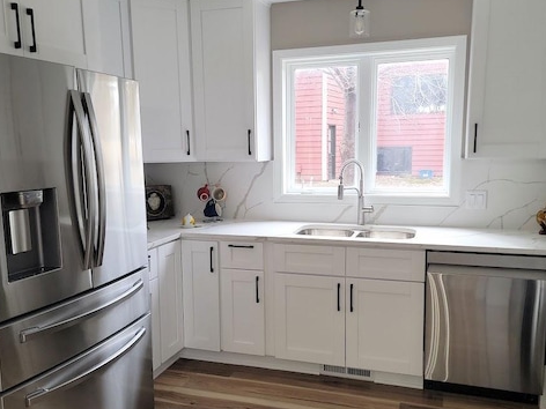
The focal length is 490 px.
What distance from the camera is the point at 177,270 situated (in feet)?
10.3

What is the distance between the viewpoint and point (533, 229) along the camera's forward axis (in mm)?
3101

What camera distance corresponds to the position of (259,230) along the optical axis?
3195 millimetres

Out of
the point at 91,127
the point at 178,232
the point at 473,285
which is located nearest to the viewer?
the point at 91,127

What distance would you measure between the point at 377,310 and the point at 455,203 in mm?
929

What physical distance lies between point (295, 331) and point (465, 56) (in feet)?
6.64

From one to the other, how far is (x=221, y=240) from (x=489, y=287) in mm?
1568

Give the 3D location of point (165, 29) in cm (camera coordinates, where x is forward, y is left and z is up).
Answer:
(321, 70, 114)

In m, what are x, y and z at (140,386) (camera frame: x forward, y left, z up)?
(2.37, 0.65, -0.89)

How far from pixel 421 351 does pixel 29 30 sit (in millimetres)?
2546

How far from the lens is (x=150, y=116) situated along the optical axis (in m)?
3.19

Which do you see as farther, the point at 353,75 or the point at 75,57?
the point at 353,75

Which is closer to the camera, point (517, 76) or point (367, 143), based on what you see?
point (517, 76)

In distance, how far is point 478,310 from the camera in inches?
105

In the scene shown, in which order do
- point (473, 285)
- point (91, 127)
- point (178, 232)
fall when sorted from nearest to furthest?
point (91, 127) → point (473, 285) → point (178, 232)

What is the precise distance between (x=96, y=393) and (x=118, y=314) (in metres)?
0.34

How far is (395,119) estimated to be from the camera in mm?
3369

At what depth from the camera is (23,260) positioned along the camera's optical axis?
1.80m

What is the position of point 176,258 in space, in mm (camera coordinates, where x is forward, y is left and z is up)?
(3116, 617, -344)

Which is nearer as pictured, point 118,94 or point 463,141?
point 118,94

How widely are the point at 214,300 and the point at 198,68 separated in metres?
1.55

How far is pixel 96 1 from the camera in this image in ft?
7.85

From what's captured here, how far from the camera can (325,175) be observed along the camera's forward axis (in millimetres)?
3561
